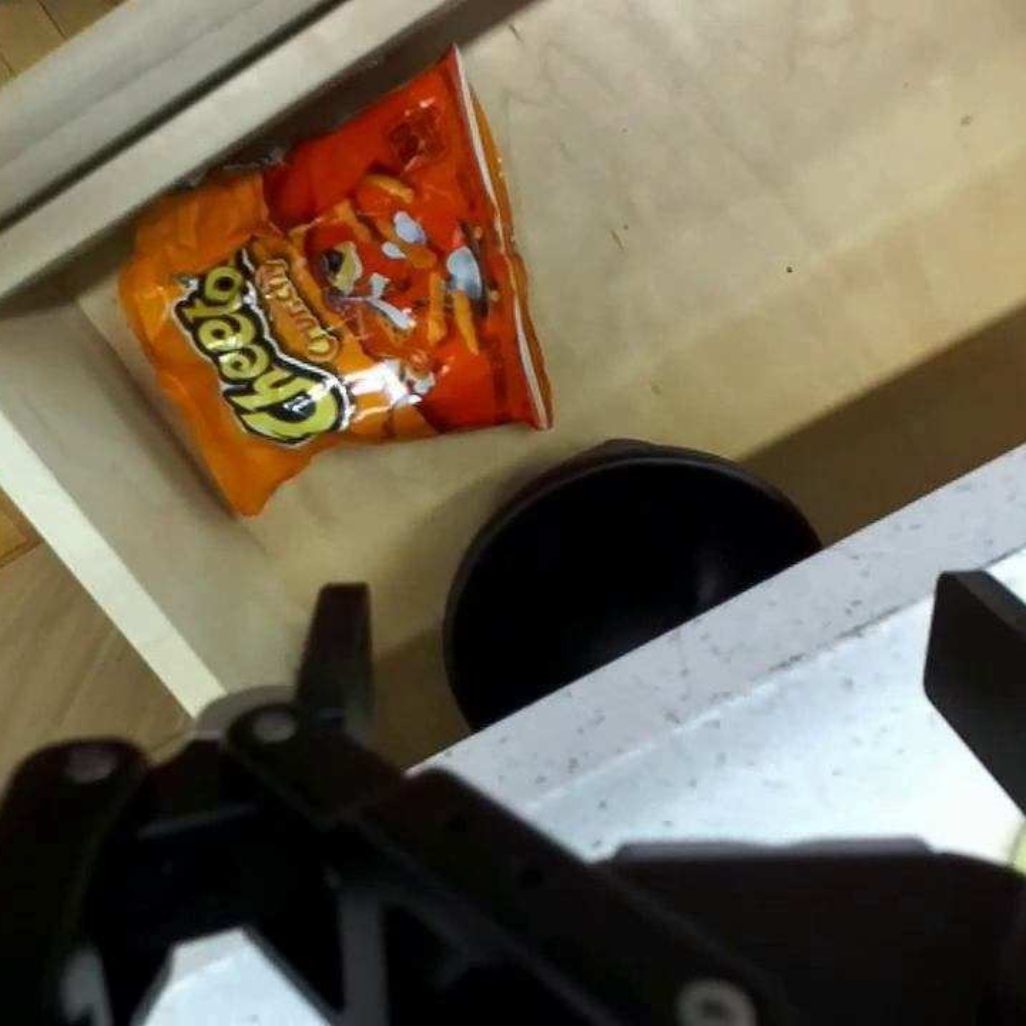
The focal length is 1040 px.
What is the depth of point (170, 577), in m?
0.306
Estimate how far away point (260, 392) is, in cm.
31.5
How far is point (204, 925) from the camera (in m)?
0.117
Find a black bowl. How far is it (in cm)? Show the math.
Position in the image: (610, 570)
Edge pixels: (443, 637), (749, 476)
Apparent span = √((749 - 443)² + (637 - 476)²) = 346 px
Real span ≈ 10.5 cm
Distance = focal length × real span / apparent span = 1040 × 10.5 / 346 = 31.6 cm
